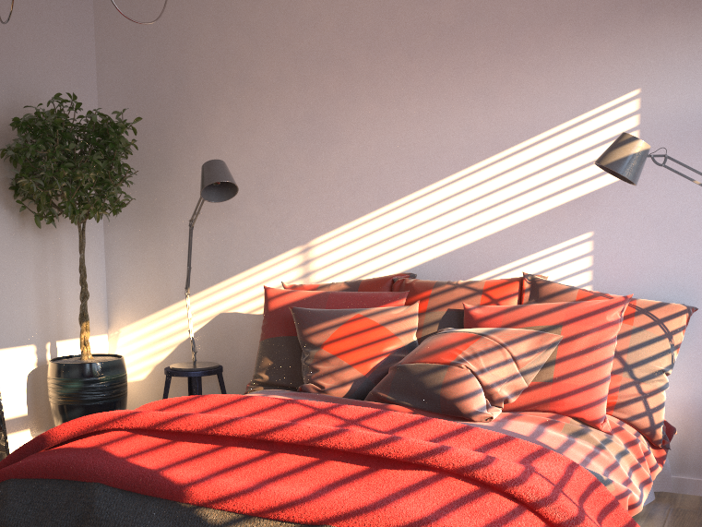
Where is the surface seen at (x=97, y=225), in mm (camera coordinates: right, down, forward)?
(-1623, -239, 5271)

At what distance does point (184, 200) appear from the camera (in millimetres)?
5015

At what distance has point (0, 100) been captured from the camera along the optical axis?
4.64 metres

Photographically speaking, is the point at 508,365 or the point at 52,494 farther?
the point at 508,365

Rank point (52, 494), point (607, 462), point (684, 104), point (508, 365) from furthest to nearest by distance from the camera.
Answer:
point (684, 104) > point (508, 365) > point (607, 462) > point (52, 494)

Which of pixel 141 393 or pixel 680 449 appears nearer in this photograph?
pixel 680 449

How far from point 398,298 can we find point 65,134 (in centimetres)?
202

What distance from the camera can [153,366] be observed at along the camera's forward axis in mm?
5171

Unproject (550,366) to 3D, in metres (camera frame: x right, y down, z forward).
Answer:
(0.80, 0.41, 3.25)

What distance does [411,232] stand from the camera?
14.3 ft

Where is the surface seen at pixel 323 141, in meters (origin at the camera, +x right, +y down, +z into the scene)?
(-0.15, -0.66, 4.57)

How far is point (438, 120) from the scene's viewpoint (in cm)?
426

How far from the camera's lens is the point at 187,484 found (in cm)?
229

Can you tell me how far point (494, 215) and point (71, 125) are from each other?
228cm

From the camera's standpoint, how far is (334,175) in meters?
4.54

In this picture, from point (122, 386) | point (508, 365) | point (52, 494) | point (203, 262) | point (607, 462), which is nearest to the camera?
point (52, 494)

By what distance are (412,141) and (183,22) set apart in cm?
166

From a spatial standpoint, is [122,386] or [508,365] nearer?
[508,365]

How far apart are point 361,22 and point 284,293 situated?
1.51 metres

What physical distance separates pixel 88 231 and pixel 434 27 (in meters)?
2.48

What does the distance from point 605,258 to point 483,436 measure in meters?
1.72

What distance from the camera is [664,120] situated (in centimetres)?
377

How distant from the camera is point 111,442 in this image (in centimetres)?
260
